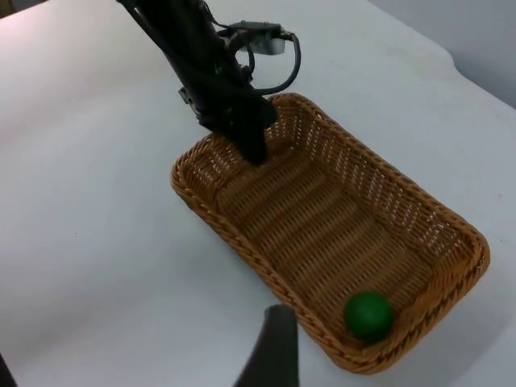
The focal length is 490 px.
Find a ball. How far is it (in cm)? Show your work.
Pixel: (369, 314)
Opposite edges: (351, 333), (387, 300)
Apparent size = √((387 − 351)² + (333 − 300)²) = 49 px
True size ≈ 4.6 cm
Depth = focal length × true size ÷ apparent size = 490 × 4.6 ÷ 49 = 46.0 cm
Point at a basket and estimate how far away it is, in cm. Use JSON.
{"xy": [243, 243], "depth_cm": 46.9}
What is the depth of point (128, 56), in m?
0.71
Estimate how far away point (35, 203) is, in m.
0.56
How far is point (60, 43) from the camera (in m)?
0.73
